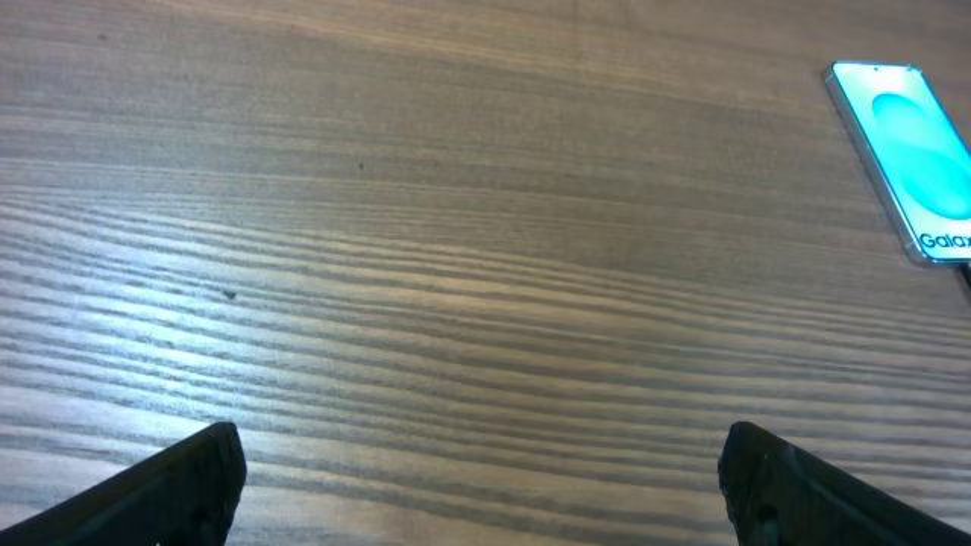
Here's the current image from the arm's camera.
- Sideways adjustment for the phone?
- 25.5 centimetres right, more or less.
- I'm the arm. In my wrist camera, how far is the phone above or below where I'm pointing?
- 1.7 centimetres up in the wrist view.
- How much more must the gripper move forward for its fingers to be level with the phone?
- Looks like 23.4 centimetres.
